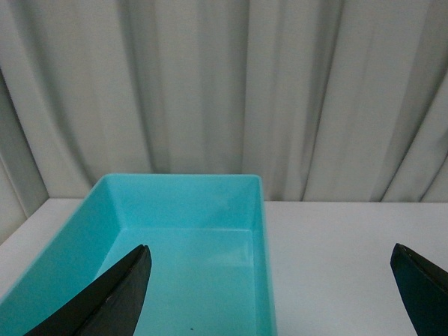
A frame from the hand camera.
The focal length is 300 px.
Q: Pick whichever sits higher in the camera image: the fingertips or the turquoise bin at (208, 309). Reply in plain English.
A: The fingertips are higher in the camera image.
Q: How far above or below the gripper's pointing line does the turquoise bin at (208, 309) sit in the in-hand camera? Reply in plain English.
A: 24.9 cm down in the tool frame.
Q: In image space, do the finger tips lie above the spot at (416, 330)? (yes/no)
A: Yes.
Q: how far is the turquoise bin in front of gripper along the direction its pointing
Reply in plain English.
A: About 16.5 cm.
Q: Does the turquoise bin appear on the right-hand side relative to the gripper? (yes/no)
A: no
